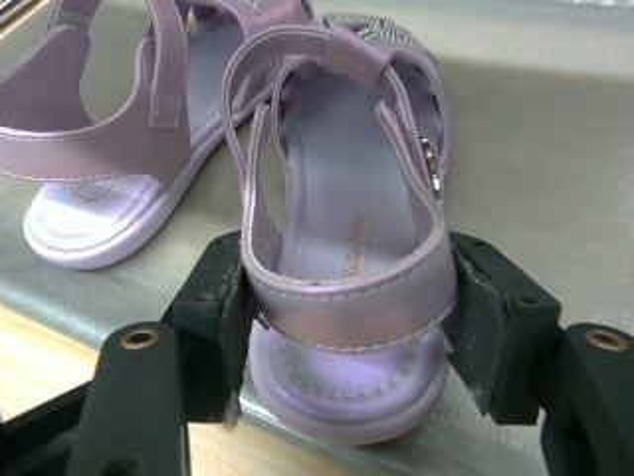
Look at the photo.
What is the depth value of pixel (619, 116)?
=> 178 mm.
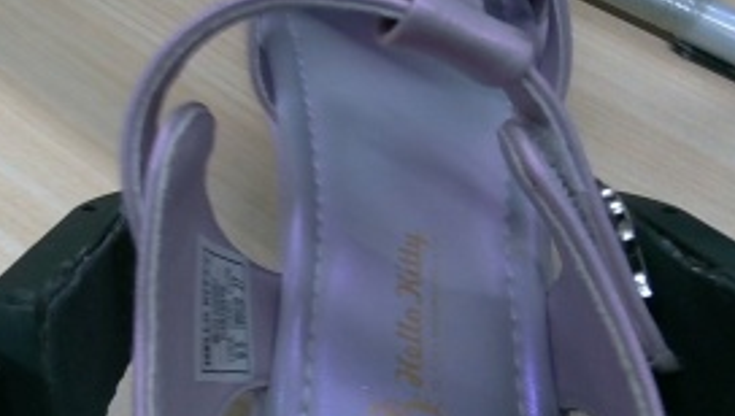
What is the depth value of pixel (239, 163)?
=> 135 mm.
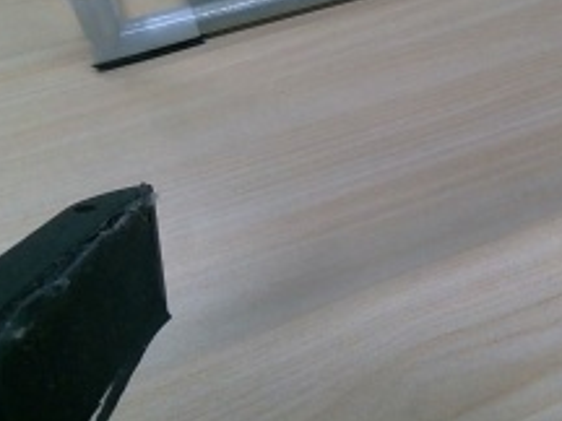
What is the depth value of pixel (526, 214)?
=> 157 mm.
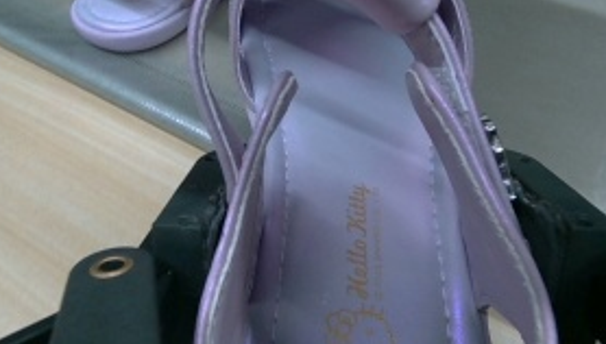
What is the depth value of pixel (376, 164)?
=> 98 mm.
